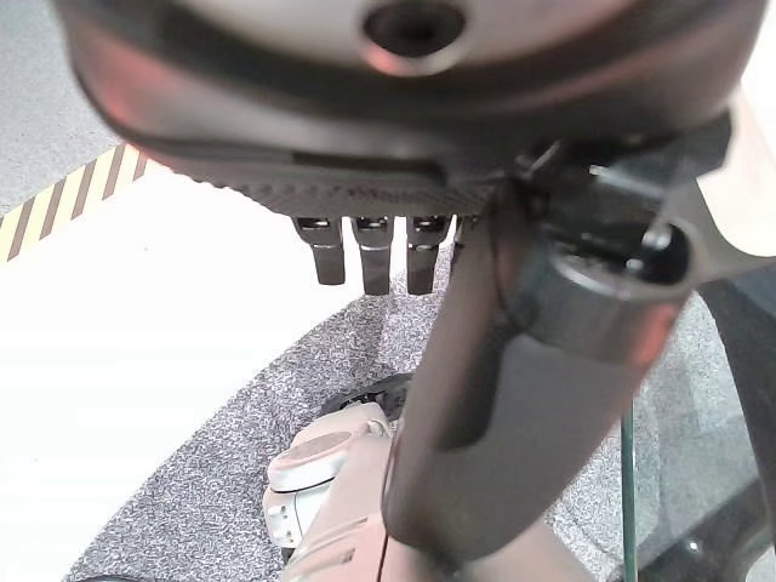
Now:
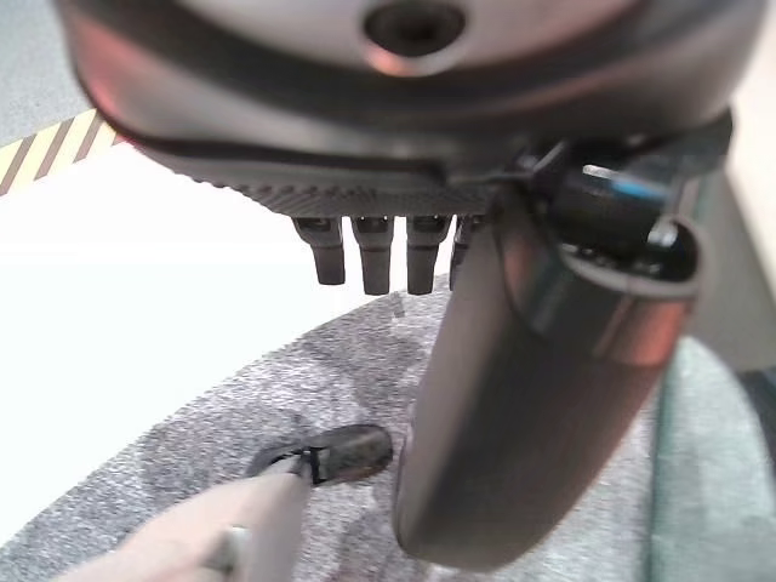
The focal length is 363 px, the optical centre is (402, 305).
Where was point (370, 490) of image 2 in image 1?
hidden
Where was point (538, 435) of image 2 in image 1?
on the gripper
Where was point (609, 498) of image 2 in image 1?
hidden
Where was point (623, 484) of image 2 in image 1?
hidden
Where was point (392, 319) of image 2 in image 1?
hidden
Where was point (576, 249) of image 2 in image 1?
on the gripper
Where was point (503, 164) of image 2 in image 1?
on the gripper
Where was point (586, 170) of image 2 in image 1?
on the gripper
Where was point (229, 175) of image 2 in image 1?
on the gripper
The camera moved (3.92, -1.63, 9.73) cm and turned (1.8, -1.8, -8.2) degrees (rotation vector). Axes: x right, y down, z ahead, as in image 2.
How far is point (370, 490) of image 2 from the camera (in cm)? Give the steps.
Match in image 1: hidden, so can't triangulate
Depth by eye ~ 48.7 cm
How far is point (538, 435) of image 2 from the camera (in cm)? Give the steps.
Match in image 1: it moves with the camera, so can't triangulate
Depth by eye ~ 5.0 cm
